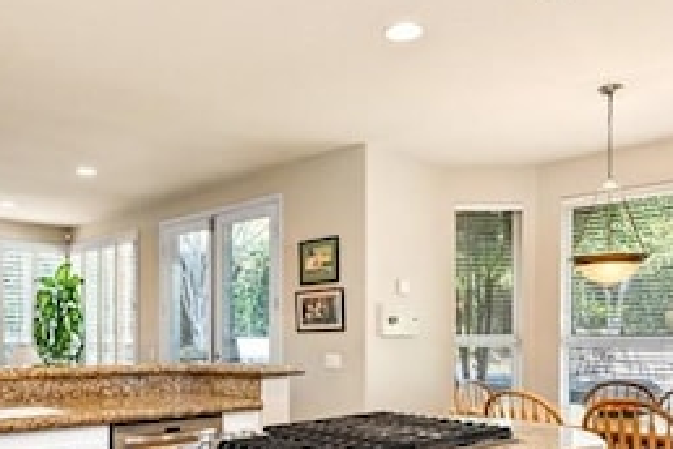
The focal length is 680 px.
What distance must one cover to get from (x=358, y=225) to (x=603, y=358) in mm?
2084

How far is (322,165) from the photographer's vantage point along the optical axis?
5218 millimetres

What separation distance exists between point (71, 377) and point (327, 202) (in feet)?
8.32

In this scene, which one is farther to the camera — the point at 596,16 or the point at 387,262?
the point at 387,262

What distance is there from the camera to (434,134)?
189 inches

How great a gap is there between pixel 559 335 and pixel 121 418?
376 centimetres

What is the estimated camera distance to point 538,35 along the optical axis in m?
3.32

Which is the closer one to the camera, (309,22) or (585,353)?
(309,22)

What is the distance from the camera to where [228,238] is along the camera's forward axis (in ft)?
19.7

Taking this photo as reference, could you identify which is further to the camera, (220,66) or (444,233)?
(444,233)

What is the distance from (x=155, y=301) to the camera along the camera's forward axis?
6.66 m

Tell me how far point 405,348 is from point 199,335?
211 cm

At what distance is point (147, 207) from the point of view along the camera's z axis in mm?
6918

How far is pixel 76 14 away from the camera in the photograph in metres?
2.93

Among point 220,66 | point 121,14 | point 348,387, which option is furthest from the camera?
point 348,387

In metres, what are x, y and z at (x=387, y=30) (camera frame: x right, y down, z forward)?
(0.20, -0.83, 3.23)

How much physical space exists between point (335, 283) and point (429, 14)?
232 centimetres

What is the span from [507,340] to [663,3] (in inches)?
120

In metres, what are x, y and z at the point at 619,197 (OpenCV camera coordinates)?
(1.99, -0.14, 5.22)

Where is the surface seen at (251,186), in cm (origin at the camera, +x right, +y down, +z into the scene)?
(-74, -28, 576)

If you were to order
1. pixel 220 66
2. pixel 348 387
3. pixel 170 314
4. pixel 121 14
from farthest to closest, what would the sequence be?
1. pixel 170 314
2. pixel 348 387
3. pixel 220 66
4. pixel 121 14

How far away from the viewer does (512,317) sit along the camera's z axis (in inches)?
219

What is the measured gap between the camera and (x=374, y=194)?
195 inches
